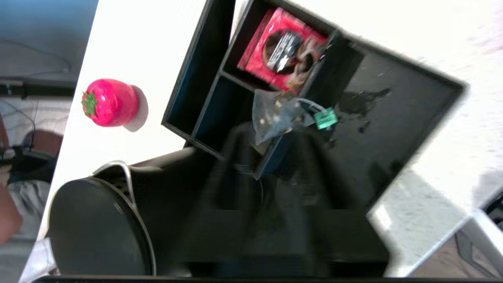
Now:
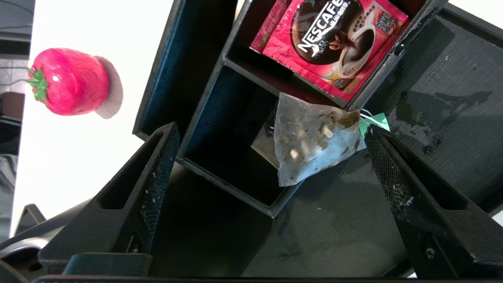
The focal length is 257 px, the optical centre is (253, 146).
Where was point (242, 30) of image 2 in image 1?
[232, 54]
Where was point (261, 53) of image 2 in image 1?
[245, 69]
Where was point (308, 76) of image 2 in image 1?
[276, 83]
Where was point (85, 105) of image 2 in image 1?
[121, 118]
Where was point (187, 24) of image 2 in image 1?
[199, 53]
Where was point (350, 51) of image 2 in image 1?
[300, 66]
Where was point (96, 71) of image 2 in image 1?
[130, 93]
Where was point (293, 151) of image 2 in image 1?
[261, 119]
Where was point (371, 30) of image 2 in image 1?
[311, 53]
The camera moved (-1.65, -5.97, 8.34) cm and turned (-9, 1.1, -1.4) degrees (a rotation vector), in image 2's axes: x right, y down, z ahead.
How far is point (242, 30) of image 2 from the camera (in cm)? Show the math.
Match in image 1: (232, 54)
Lens distortion: small
With the camera's turn undone = (232, 54) rotated by (9, -1.1, 1.4) degrees = (228, 5)
Disparity in y = 5 - 30 = -25 px
Pixels from centre = 5 - 146 = -141 px
Depth = (focal length * move down - pixels from centre * move ahead) / disparity = (257 * (-5.97) - (-141) * 8.34) / (-25) = (-1534.29 - (-1175.94)) / (-25) = -358.35 / (-25) = 14.3 cm
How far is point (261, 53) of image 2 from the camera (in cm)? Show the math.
Match in image 1: (245, 69)
Lens distortion: small
With the camera's turn undone = (245, 69) rotated by (9, -1.1, 1.4) degrees = (242, 22)
Disparity in y = 22 - 53 = -31 px
Pixels from centre = 22 - 146 = -124 px
Depth = (focal length * move down - pixels from centre * move ahead) / disparity = (257 * (-5.97) - (-124) * 8.34) / (-31) = (-1534.29 - (-1034.16)) / (-31) = -500.13 / (-31) = 16.1 cm
